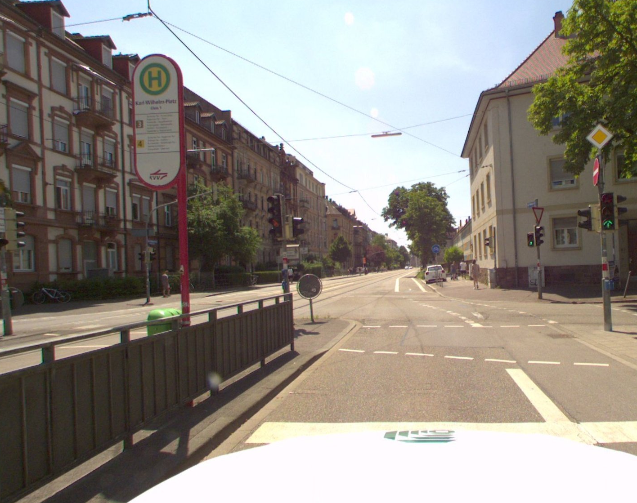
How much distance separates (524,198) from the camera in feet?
68.8

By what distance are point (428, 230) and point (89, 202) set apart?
3236 cm

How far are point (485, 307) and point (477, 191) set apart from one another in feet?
57.3

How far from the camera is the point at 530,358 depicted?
657 centimetres

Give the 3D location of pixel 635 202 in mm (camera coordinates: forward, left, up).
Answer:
(17728, -14744, 2313)

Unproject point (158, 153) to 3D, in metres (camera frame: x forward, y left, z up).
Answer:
(4.97, 1.55, 0.99)

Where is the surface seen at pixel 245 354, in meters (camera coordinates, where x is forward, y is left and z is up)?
(5.99, 0.88, -1.33)

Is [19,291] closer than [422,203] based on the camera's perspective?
Yes

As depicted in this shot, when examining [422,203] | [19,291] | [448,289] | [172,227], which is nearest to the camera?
[448,289]

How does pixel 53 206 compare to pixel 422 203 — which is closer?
pixel 53 206

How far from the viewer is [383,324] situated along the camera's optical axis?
36.8 ft

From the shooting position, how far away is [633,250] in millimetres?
18388

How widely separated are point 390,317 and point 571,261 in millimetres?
12681

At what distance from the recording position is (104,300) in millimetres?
29422

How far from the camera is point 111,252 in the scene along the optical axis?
35437 millimetres

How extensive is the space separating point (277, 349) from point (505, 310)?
29.3 ft

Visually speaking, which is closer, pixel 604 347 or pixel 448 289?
pixel 604 347

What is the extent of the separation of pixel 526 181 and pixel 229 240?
2604 centimetres

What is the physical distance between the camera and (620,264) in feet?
59.6

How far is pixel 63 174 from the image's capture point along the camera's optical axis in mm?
31335

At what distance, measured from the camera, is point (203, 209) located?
40074 millimetres

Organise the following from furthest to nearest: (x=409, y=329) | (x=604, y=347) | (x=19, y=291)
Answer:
(x=19, y=291), (x=409, y=329), (x=604, y=347)

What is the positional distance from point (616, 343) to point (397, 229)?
59.3 m
